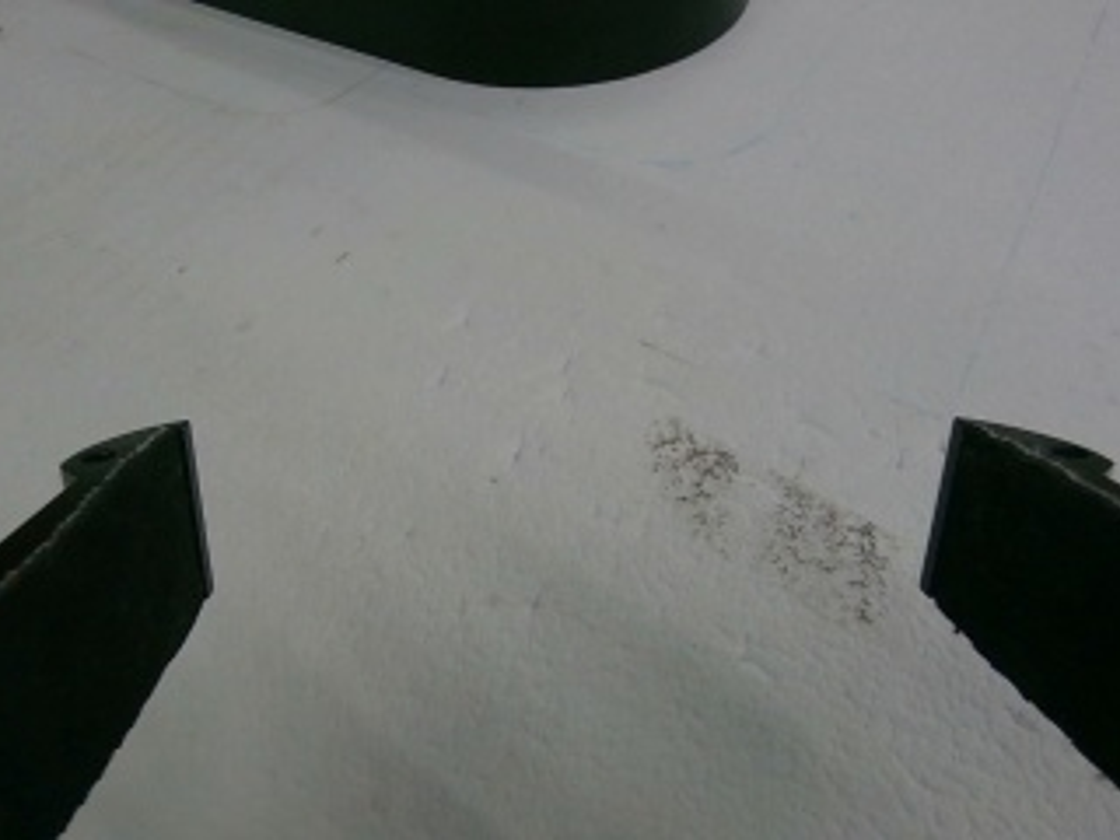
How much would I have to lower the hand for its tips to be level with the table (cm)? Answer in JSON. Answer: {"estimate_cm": 4.0}
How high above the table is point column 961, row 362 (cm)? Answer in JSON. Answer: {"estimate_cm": 0.0}
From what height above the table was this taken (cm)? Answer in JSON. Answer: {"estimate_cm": 13.3}
